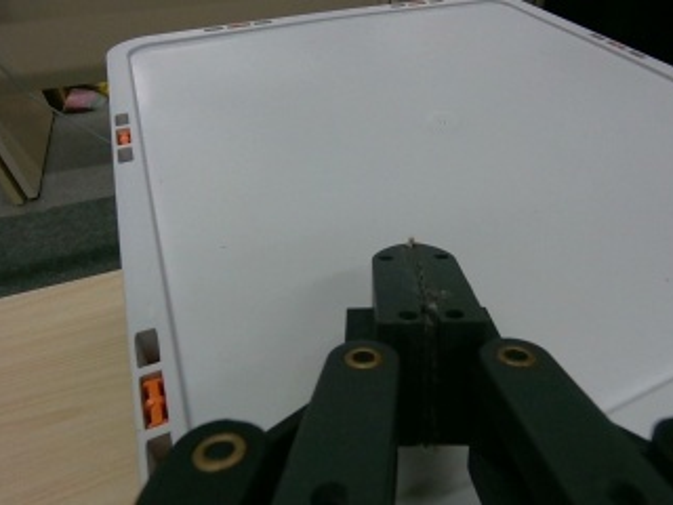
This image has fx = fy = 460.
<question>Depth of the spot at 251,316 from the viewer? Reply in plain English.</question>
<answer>11.6 cm.</answer>
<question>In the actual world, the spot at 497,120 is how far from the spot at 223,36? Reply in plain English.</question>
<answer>Close to 15.4 cm.</answer>
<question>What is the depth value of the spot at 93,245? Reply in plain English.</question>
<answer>129.0 cm.</answer>
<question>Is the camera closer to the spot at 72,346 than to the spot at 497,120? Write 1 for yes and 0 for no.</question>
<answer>0</answer>
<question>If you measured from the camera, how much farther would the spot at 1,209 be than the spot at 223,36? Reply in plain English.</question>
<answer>It's 116.0 cm deeper.</answer>
